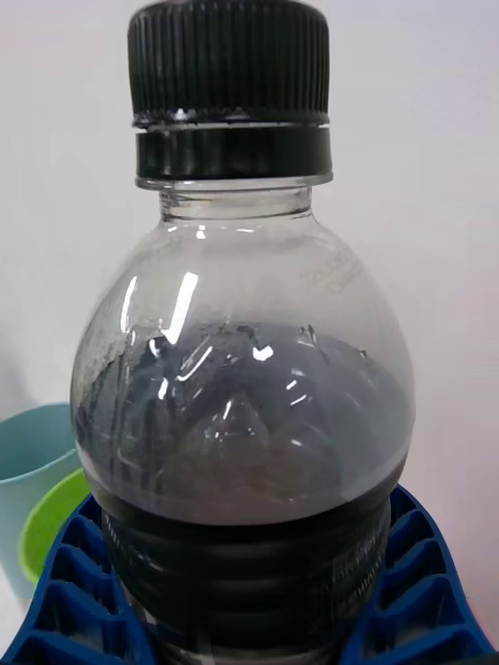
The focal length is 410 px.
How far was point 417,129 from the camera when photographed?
0.257 meters

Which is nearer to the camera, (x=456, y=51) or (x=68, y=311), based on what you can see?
(x=456, y=51)

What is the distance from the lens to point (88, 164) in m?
0.427

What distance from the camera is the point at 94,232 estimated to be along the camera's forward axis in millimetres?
468

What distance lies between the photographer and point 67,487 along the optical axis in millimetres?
395

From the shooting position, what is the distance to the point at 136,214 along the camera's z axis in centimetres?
41.7

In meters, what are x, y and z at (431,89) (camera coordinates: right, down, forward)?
(0.114, -0.150, 0.246)

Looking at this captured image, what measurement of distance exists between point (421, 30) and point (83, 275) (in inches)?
17.12

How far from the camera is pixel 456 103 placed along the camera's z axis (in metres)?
0.242

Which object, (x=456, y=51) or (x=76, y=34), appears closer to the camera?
(x=456, y=51)

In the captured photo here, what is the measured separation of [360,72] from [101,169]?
271 millimetres

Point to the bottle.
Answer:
[245,417]

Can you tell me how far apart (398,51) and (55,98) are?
0.345 m

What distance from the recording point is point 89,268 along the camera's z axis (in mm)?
508

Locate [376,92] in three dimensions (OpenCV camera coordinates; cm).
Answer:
(8.5, -15.8, 26.2)

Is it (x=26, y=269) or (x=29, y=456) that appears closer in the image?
(x=29, y=456)

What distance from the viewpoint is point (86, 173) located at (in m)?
0.435

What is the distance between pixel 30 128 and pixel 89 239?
144 mm
